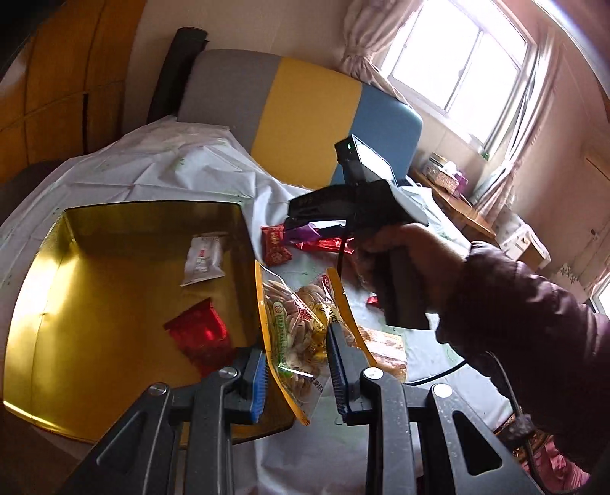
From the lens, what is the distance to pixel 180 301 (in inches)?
8.97

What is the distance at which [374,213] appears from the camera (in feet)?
0.617

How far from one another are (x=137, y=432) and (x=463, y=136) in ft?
6.355

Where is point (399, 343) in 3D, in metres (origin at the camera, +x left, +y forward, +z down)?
(-0.124, 0.261, 0.096)

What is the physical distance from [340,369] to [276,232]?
28.4cm

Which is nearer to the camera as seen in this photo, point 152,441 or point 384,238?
point 152,441

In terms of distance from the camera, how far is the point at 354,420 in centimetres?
6.5

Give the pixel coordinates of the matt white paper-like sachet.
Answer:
(202,261)

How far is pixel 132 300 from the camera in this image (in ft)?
0.676

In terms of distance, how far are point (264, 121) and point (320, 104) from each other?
247mm

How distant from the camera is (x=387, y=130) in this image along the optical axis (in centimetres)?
89.5

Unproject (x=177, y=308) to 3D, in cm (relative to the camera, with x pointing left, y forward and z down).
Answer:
(12.8, 22.1, 4.5)

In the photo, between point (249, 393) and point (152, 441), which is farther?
point (249, 393)

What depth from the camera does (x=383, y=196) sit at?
0.593 ft

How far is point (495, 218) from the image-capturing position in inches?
50.97

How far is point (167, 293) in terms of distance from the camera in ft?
0.749

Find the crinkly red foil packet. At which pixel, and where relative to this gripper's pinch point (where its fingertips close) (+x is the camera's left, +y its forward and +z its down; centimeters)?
[200,329], offset (8.4, 5.3, 2.0)

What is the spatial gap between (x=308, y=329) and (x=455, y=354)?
341 millimetres

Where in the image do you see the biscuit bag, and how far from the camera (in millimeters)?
[301,328], 110 millimeters

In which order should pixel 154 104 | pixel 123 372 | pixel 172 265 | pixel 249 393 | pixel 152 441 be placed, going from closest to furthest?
1. pixel 152 441
2. pixel 249 393
3. pixel 123 372
4. pixel 172 265
5. pixel 154 104
